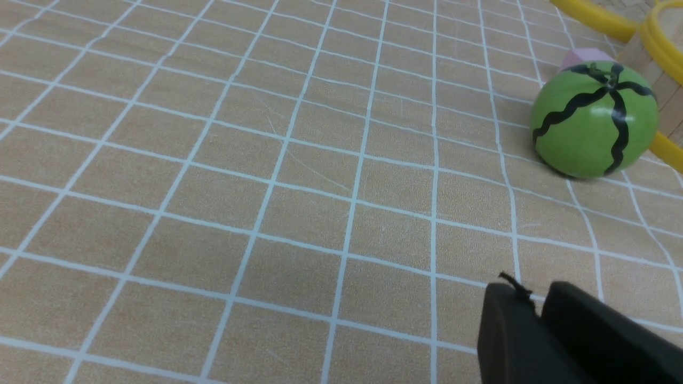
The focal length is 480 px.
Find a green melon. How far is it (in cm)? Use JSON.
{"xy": [595, 120], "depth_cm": 28.9}
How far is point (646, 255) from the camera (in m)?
0.297
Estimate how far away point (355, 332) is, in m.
0.220
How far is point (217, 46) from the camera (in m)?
0.354
